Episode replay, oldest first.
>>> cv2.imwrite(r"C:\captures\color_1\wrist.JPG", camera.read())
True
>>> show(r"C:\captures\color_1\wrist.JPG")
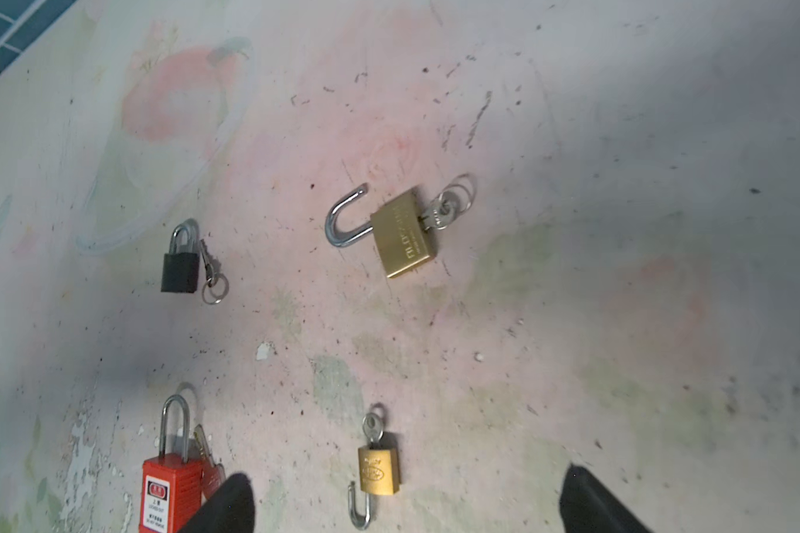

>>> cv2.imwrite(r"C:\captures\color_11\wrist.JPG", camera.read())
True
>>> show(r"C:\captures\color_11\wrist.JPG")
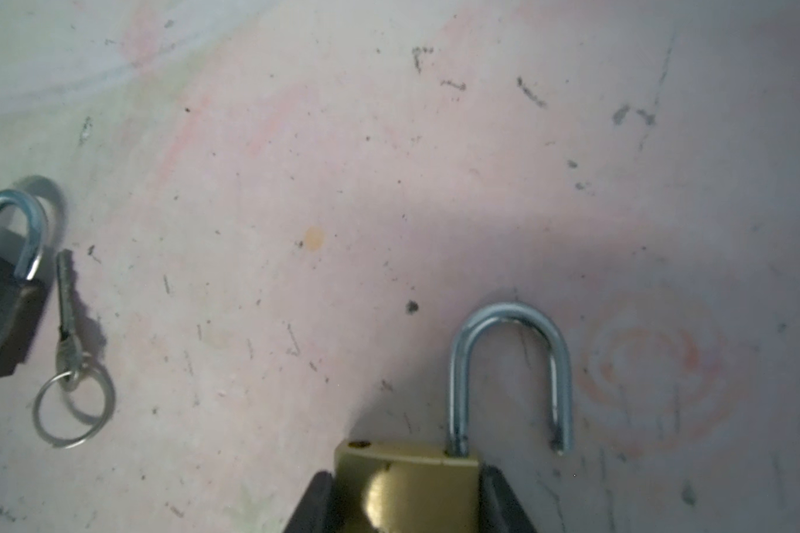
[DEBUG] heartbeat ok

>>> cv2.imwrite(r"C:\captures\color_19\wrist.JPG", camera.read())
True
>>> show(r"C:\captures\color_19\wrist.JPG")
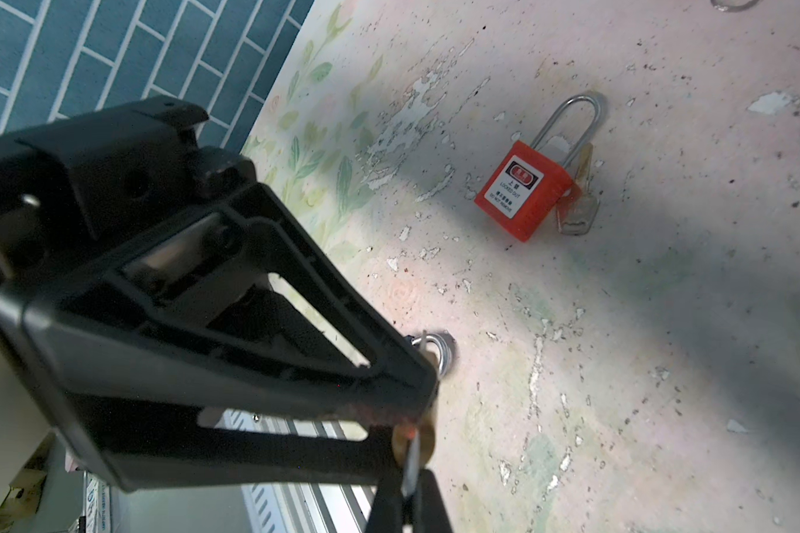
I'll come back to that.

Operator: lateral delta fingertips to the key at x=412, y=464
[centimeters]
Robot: 0.3 centimetres right
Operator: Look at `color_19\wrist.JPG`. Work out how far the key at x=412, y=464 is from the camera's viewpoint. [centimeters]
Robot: about 9.3 centimetres
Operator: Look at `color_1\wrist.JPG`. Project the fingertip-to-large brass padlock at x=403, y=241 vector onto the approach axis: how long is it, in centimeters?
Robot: about 12.8 centimetres
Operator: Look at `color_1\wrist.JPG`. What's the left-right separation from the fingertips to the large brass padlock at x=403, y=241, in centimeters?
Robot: 0.3 centimetres right
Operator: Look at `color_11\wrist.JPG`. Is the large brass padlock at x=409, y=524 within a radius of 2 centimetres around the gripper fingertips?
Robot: yes
